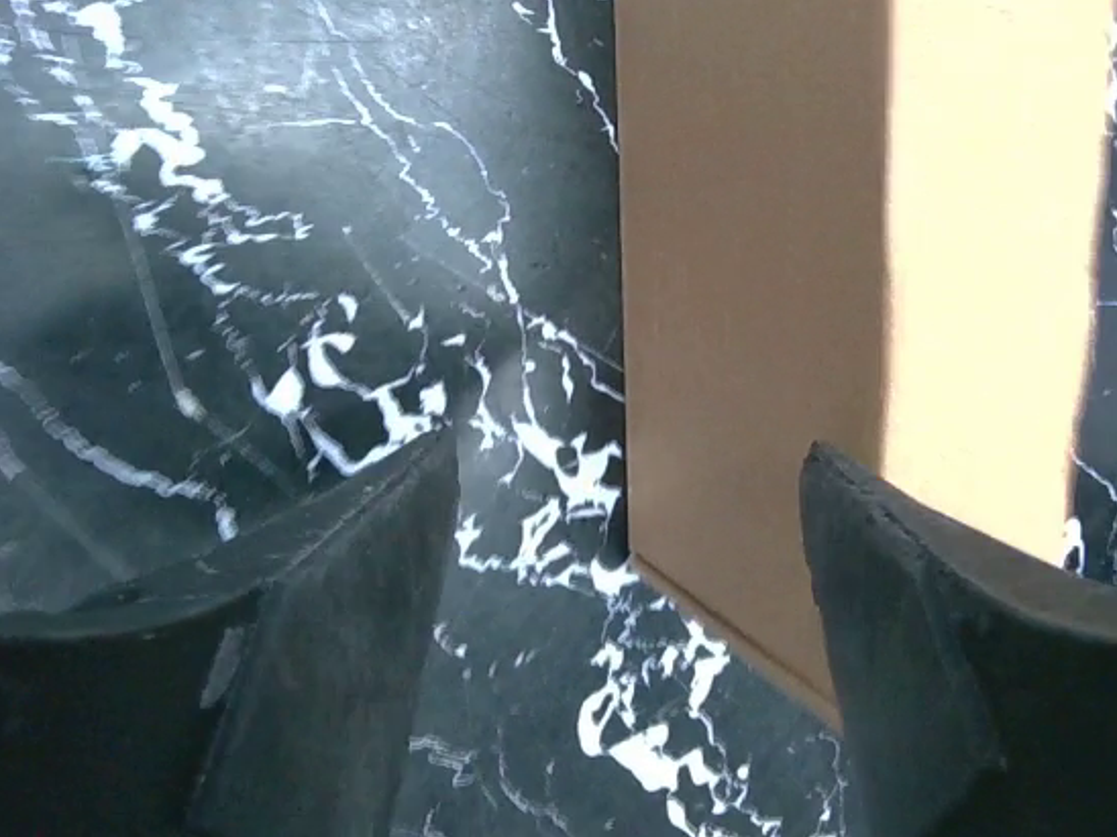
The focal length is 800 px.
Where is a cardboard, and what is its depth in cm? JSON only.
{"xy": [863, 49], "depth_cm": 13.2}
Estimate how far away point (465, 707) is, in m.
0.216
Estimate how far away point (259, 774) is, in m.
0.073
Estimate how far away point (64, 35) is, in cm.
15.0
